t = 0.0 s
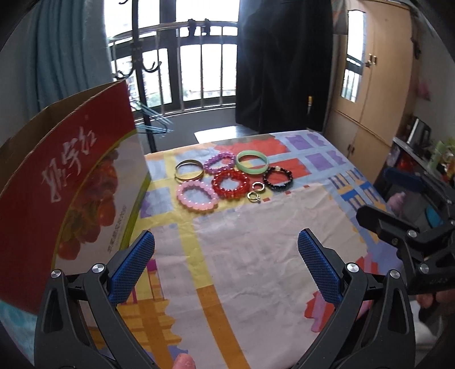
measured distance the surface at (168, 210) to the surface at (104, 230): 5.1 inches.
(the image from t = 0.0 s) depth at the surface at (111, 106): 7.0 inches.
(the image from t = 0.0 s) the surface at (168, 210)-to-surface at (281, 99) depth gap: 15.9 inches.
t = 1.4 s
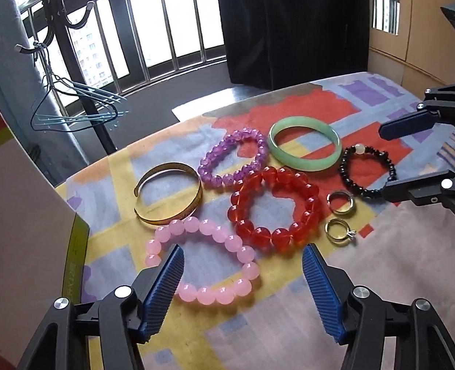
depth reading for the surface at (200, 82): 34.0 inches.
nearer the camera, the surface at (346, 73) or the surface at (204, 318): The surface at (204, 318).
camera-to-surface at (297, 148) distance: 8.4 inches.
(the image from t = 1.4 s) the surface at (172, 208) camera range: 7.2 inches.
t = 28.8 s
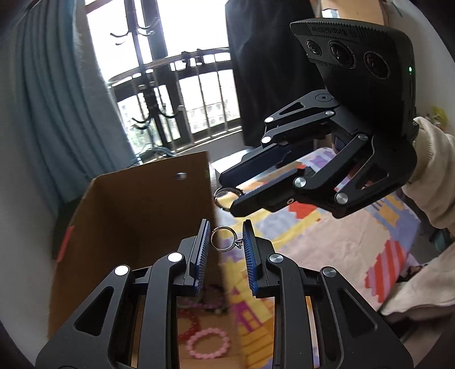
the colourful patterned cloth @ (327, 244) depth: 13.2 inches.
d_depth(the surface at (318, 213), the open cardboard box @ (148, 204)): 2.7 inches.
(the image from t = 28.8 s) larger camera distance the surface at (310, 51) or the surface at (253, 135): The surface at (253, 135).
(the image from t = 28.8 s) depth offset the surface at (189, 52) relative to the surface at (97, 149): 5.0 inches.
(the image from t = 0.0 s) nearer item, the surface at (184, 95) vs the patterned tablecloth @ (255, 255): The patterned tablecloth @ (255, 255).
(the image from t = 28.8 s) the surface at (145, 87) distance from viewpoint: 20.1 inches.
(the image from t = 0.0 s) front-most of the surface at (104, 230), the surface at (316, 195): The surface at (104, 230).
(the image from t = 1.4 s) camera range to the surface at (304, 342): 4.2 inches.
